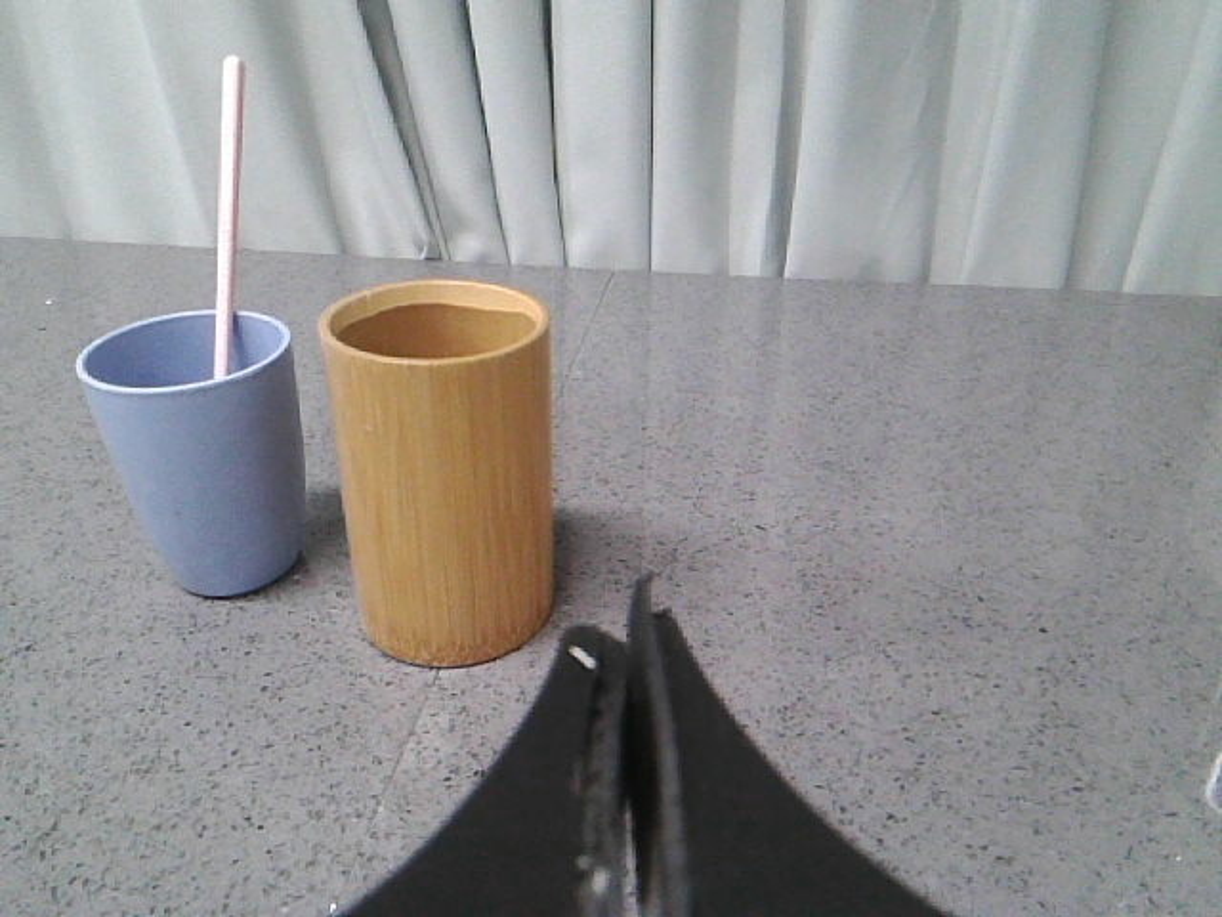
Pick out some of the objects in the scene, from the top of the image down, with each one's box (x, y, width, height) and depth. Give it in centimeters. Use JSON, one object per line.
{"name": "white curtain", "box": [0, 0, 1222, 294], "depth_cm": 69.3}
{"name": "orange cup", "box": [319, 281, 235, 386], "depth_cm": 31.3}
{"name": "blue cup", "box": [76, 311, 230, 285], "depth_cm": 36.5}

